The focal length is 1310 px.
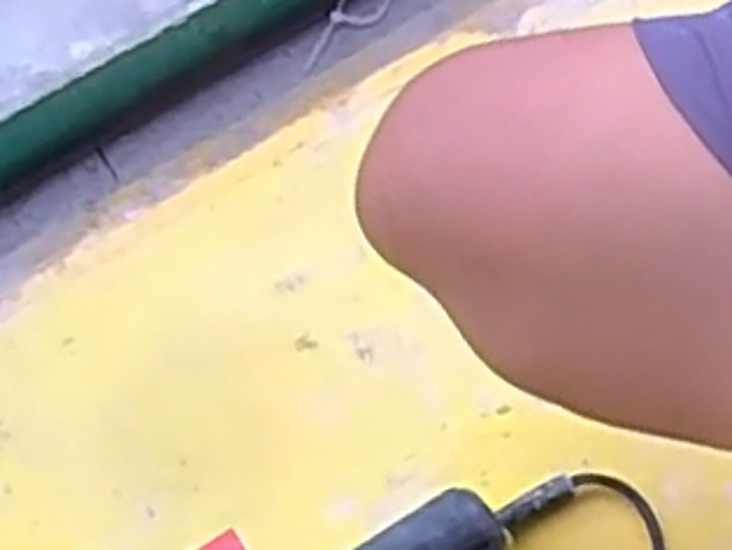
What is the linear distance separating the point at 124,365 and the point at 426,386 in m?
0.193

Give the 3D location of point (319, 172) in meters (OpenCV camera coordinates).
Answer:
(-0.031, -0.069, 0.887)

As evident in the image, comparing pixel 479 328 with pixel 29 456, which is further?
pixel 29 456

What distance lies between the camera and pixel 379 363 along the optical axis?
82.6cm

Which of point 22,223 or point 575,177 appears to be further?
point 22,223

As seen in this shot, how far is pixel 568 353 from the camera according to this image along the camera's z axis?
0.515 metres

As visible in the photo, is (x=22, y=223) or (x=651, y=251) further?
(x=22, y=223)

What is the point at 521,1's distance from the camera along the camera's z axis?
0.922m

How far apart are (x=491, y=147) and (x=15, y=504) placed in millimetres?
435

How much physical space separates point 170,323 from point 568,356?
390 millimetres

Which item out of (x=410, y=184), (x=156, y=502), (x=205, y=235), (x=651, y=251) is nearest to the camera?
(x=651, y=251)

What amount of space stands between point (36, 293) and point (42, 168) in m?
0.096

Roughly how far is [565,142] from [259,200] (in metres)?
0.413

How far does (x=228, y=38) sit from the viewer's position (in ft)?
3.013

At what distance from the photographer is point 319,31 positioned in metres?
0.936

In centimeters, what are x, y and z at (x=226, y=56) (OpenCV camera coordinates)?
(-9.8, -15.4, 92.6)

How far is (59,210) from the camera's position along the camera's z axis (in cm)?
89.3

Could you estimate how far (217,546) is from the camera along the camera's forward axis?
0.782 meters

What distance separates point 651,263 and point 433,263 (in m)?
0.092

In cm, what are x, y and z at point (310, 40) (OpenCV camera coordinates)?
(-3.9, -16.7, 93.5)

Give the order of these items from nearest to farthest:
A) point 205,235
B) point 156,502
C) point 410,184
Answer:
point 410,184 < point 156,502 < point 205,235

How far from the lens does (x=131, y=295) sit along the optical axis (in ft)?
2.815

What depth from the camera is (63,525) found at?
0.795 m
